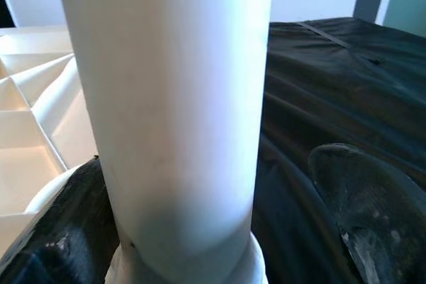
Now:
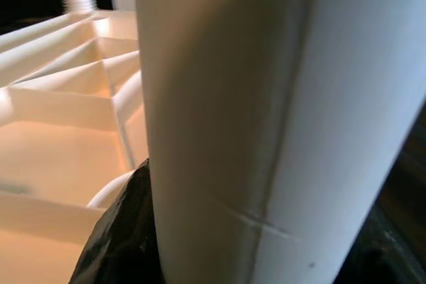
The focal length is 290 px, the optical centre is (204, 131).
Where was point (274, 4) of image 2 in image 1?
out of view
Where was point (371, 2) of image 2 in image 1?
out of view
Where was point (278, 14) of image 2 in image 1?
out of view
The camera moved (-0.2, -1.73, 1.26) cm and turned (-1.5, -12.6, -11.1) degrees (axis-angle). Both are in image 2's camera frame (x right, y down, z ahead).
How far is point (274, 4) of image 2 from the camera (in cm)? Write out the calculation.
Match in image 1: out of view, so can't triangulate
Estimated depth ≈ 3.9 cm
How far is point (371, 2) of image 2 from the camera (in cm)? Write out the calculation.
Match in image 1: out of view, so can't triangulate
Estimated depth ≈ 3.9 cm
